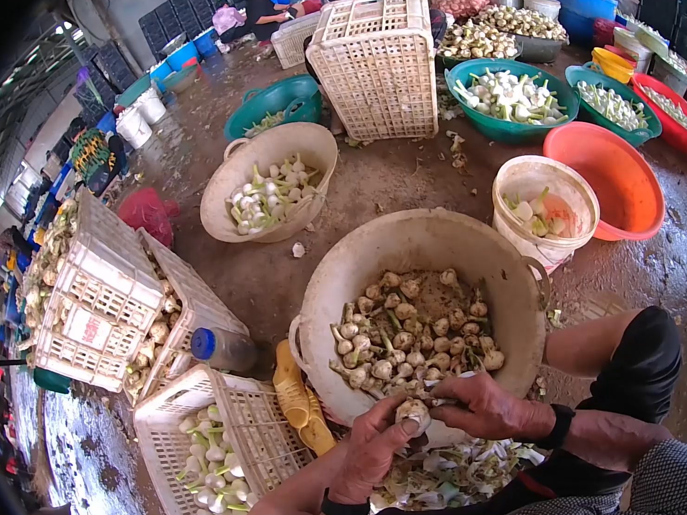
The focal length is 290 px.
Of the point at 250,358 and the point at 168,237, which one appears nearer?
the point at 250,358

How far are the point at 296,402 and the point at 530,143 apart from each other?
47.91 inches

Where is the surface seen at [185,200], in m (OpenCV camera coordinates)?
(-0.892, -0.322, 1.396)

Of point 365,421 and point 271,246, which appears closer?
point 365,421

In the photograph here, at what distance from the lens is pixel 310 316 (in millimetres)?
632

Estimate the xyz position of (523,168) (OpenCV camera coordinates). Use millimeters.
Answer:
(451, -241, 599)

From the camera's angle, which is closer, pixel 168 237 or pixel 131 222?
pixel 131 222

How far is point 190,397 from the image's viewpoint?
58.5 cm

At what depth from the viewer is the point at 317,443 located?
0.622 metres

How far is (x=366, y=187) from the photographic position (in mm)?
989

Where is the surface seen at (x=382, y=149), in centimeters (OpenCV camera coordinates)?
(14.5, -42.9, 106.6)

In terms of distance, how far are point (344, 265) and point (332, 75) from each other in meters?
0.588

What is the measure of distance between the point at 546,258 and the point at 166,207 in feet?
5.886

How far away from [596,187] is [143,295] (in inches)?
58.75

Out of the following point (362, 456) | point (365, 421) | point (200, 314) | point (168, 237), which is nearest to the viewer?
point (362, 456)

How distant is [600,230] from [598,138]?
1.598ft

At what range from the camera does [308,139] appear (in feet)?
3.413

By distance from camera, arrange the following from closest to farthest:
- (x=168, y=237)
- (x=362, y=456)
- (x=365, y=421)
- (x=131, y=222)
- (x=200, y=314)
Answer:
(x=362, y=456)
(x=365, y=421)
(x=200, y=314)
(x=131, y=222)
(x=168, y=237)

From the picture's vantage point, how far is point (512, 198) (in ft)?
2.205

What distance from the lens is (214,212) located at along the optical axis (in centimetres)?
100.0

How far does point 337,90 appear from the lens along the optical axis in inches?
32.26

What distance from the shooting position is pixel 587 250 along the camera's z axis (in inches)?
25.52

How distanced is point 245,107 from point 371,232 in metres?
1.225
